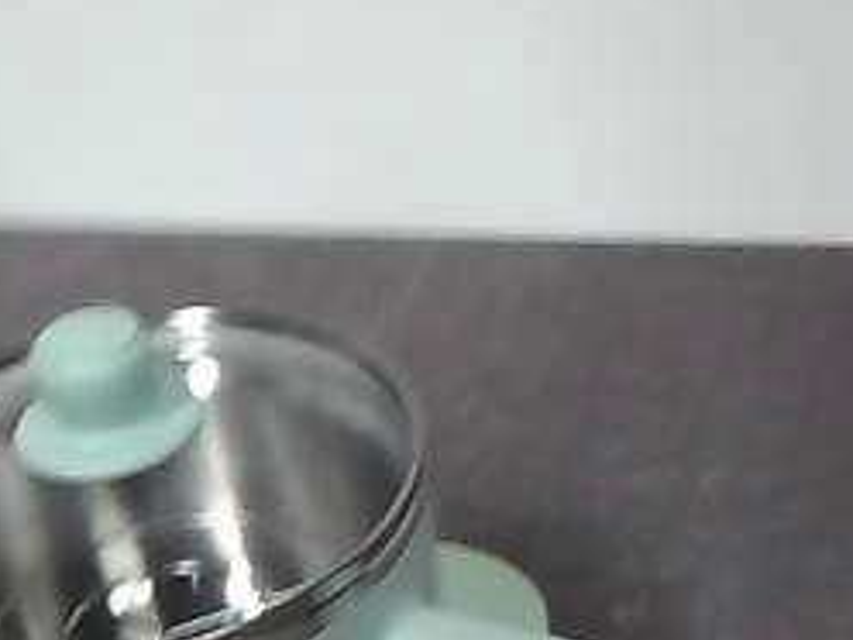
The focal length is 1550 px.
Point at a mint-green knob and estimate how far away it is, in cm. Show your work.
Pixel: (115, 407)
Edges: (106, 307), (106, 476)
Span in the image = 476 - 307 = 169 px
Actual span: about 4.1 cm
Depth = focal length * actual span / span in the image = 1550 * 4.1 / 169 = 37.6 cm
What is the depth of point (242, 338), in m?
0.440
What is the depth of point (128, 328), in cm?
37.4
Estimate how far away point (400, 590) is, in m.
0.375
